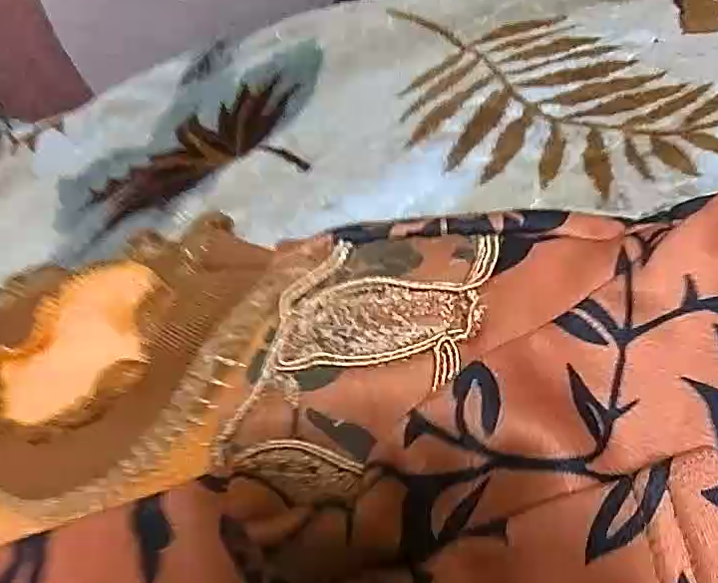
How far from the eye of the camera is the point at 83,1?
35.9 centimetres

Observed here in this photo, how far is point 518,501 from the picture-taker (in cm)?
11.8

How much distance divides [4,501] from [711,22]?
36.9 cm

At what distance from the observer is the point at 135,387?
180 millimetres

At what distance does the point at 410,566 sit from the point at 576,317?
0.073 meters

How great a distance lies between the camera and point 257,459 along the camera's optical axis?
0.148 meters

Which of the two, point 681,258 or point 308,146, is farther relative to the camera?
point 308,146

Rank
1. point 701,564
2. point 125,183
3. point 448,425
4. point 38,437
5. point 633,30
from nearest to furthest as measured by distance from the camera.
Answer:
point 701,564
point 448,425
point 38,437
point 633,30
point 125,183

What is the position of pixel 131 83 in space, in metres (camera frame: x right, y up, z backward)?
(-0.145, 0.142, -0.364)

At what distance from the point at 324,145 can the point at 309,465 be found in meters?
0.153

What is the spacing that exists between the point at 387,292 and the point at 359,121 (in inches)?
4.81

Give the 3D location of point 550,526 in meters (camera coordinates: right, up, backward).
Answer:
(0.039, -0.047, -0.113)

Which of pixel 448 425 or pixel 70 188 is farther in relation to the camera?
pixel 70 188

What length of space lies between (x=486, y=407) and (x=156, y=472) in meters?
0.093

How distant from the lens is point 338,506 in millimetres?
133

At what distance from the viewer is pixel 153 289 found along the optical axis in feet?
0.643

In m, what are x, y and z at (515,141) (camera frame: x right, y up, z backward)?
(0.055, 0.057, -0.217)

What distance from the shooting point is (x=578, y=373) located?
0.134 m

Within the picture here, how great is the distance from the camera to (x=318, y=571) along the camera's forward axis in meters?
0.127

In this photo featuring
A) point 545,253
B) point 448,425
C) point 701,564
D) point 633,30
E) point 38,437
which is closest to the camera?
point 701,564

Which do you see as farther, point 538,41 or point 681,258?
point 538,41

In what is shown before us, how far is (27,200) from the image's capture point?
32.7cm

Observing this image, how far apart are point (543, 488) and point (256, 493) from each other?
6.9cm
